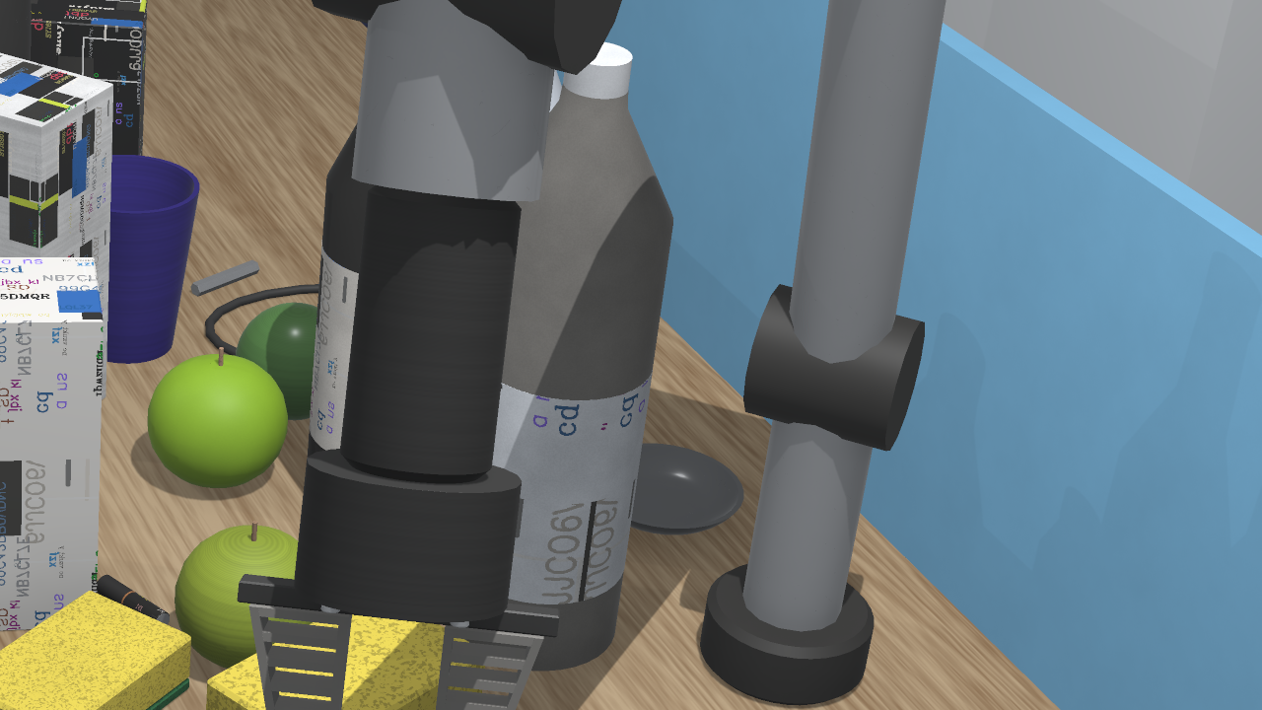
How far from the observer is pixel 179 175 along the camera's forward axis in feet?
4.771

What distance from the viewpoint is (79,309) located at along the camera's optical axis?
1147mm

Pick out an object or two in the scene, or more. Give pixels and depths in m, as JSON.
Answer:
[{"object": "cup", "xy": [147, 254], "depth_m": 1.413}, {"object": "battery", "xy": [129, 599], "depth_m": 1.229}]

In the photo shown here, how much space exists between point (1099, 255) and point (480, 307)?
0.900 m

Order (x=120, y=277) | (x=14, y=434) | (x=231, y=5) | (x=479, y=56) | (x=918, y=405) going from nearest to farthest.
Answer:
(x=479, y=56), (x=14, y=434), (x=120, y=277), (x=918, y=405), (x=231, y=5)

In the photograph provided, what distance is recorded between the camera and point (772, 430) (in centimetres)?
120.3

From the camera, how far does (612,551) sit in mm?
1221

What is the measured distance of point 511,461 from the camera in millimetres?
1181

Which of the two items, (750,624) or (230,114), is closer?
(750,624)

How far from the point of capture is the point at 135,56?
1.465 m

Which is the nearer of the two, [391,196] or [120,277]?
[391,196]

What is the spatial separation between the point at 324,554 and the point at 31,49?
88.1 cm

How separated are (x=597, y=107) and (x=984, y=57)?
529 mm

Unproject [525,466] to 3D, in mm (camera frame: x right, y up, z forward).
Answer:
(-50, -53, 1179)

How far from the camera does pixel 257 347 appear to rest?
4.537 ft

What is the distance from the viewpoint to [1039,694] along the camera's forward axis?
126.8 centimetres

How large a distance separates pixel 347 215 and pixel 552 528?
7.64 inches

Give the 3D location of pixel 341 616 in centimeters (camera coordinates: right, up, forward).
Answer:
(-7.8, -7.0, 66.6)
